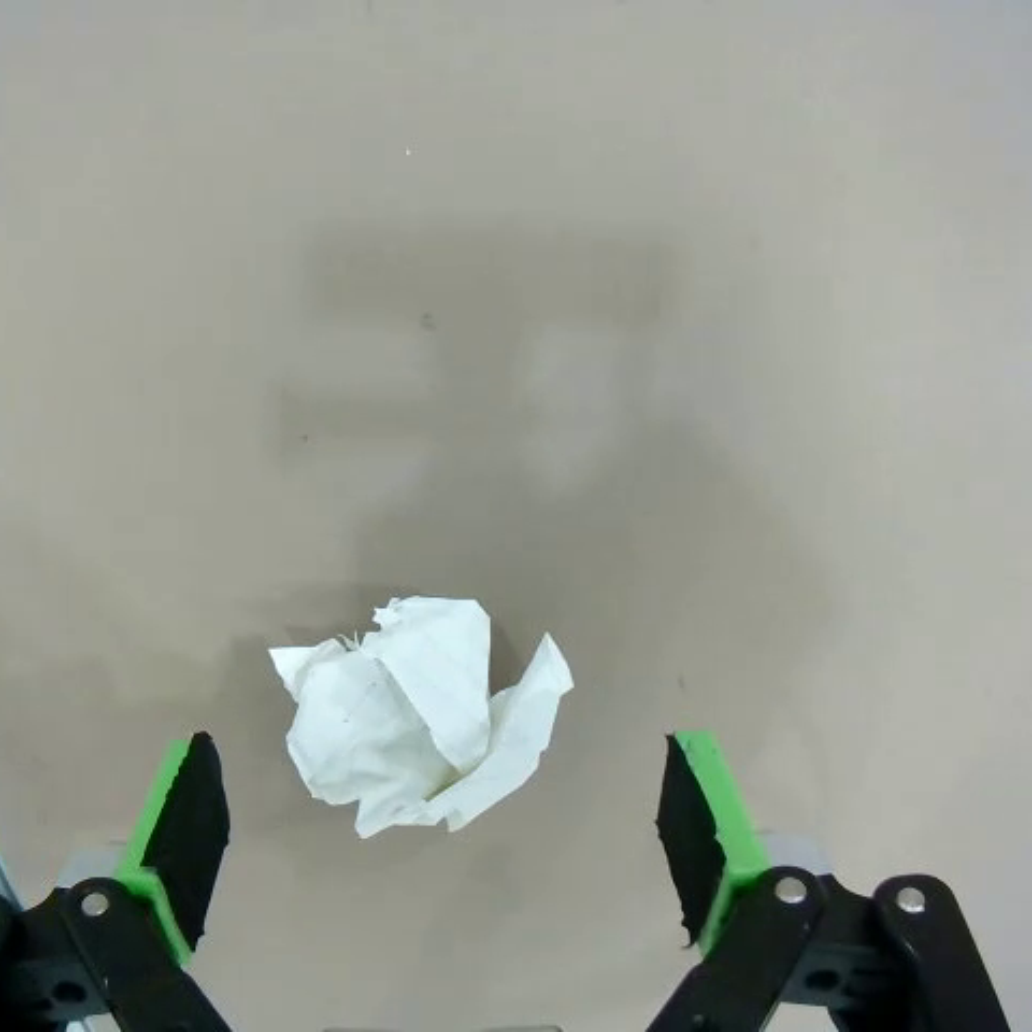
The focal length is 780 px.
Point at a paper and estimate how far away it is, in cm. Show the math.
Pixel: (398, 732)
Opposite edges: (297, 766), (562, 659)
Size in the image = sqrt((562 - 297)^2 + (766 - 659)^2) = 286 px
Actual size: about 6.1 cm
Distance = focal length * actual size / size in the image = 780 * 6.1 / 286 = 16.6 cm
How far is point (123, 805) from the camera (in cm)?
19.0
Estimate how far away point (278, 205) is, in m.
0.157
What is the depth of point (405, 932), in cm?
19.7
